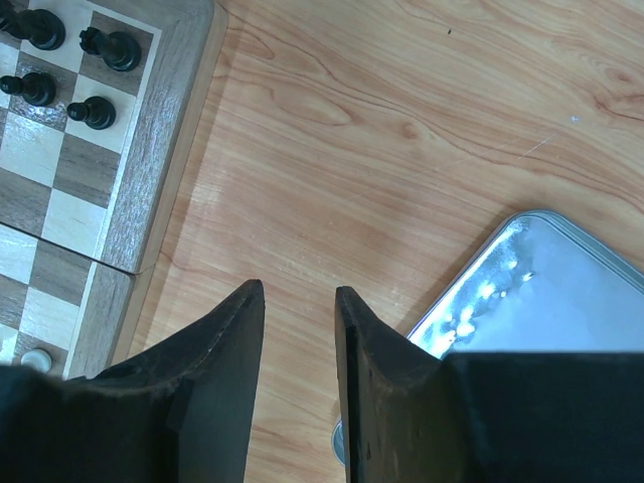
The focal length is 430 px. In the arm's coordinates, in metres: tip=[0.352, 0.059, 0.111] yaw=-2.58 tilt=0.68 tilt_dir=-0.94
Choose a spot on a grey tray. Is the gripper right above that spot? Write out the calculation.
Grey tray: at (577, 303)
Where the gripper would land: (315, 237)
Gap right in the image: about 0.144 m
Gap up in the image: about -0.035 m
Image right, in the arm's axes = (cos(yaw), sin(yaw)) = (cos(-2.58), sin(-2.58)) = (-0.846, -0.533)
Image up, in the arm's axes = (-sin(yaw), cos(yaw)) = (0.533, -0.846)
Move = gap right * image right + gap up * image up = 0.144 * (-0.846, -0.533) + (-0.035) * (0.533, -0.846) = (-0.140, -0.047) m
Goal = tip + move = (0.352, 0.059) + (-0.140, -0.047) = (0.212, 0.012) m
Length of the move = sqrt((-0.140)^2 + (-0.047)^2) = 0.148 m
Lined up (within 0.02 m)? 0.148 >= 0.02, so no
